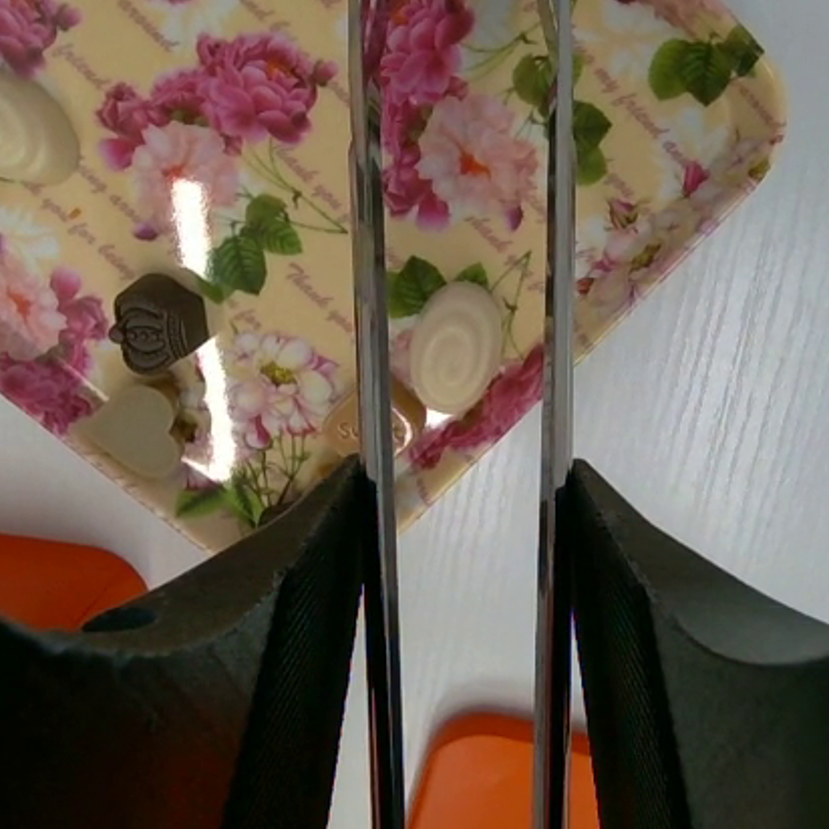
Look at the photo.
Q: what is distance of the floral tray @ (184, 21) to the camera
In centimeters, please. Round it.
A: 20
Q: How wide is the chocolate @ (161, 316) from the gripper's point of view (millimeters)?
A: 26
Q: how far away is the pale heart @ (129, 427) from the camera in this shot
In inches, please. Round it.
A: 9
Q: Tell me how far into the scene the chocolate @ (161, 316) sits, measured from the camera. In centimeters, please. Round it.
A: 22
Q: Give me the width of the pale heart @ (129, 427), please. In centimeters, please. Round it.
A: 3
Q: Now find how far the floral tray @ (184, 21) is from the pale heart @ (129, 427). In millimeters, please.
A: 115
